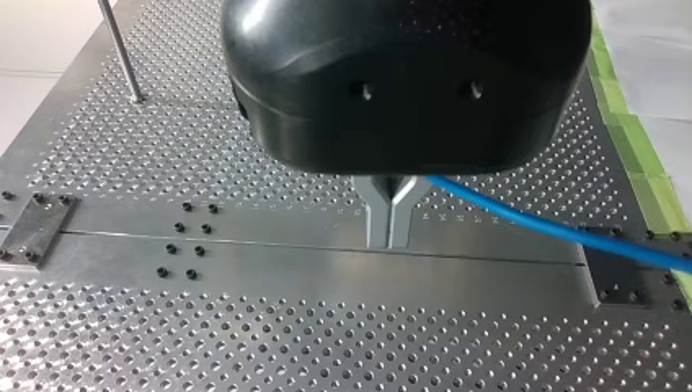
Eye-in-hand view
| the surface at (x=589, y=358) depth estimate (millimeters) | 467 |
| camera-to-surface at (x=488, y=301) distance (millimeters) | 505 |
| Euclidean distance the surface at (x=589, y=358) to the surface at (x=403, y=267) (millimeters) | 195 |
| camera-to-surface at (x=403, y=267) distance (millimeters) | 529 |
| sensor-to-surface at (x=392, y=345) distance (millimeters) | 471 |
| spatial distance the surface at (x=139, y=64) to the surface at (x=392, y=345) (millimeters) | 581 |
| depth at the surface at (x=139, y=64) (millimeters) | 759 |
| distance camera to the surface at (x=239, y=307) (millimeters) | 494 |
